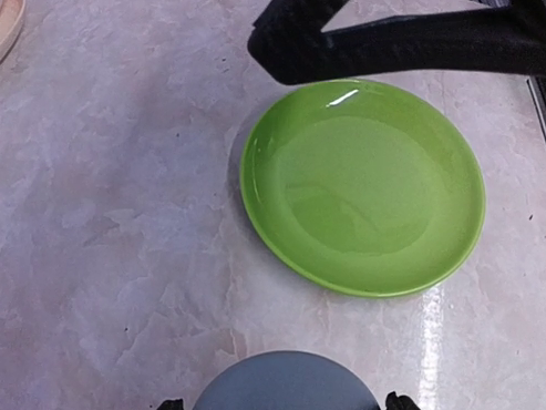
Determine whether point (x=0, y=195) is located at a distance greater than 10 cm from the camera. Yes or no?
yes
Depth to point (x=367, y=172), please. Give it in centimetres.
23.9 cm
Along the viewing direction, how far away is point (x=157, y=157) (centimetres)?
24.9 cm
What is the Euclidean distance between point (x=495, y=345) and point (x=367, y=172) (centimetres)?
13.2 cm
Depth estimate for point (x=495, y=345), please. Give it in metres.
0.193 m
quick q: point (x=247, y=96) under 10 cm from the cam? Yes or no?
no
